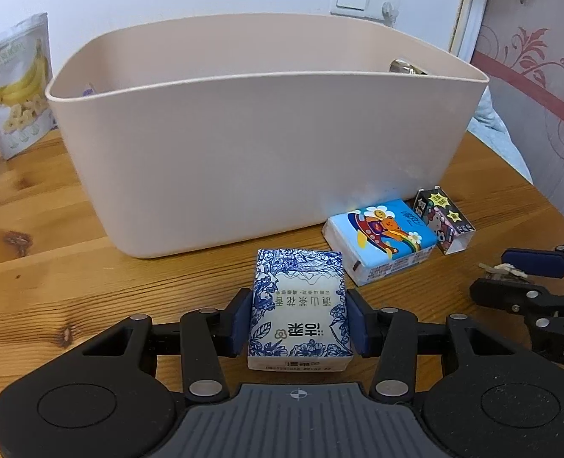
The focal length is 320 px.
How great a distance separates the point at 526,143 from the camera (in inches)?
23.03

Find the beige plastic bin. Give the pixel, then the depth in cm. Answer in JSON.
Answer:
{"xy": [258, 134], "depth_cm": 14.0}

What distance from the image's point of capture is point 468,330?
8.2 centimetres

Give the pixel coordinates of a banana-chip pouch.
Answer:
(16, 83)

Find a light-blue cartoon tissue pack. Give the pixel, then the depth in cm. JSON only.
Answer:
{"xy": [381, 240], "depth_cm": 19.3}

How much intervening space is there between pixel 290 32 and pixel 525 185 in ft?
1.086

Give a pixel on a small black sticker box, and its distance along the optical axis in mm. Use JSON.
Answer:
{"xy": [444, 219], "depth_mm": 210}

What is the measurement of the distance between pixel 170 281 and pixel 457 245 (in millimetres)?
203

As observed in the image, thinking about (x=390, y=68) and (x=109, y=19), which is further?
(x=109, y=19)

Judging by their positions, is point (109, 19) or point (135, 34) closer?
point (135, 34)

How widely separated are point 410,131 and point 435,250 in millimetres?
97

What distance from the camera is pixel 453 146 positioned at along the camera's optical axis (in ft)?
0.673

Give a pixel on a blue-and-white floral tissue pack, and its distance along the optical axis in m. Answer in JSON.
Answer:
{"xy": [300, 308], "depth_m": 0.138}

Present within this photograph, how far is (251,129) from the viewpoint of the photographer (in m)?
0.136

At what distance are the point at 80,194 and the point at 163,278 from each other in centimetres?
12.9

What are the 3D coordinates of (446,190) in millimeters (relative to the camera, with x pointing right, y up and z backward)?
(159, 36, -274)

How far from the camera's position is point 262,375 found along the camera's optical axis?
0.474 ft

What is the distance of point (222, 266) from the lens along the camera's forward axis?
199mm

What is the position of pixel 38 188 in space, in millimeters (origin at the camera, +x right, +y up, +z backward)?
(-241, 38, -241)

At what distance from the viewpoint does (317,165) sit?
0.169 metres

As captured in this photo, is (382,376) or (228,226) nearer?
(382,376)

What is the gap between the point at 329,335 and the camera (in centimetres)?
12.9
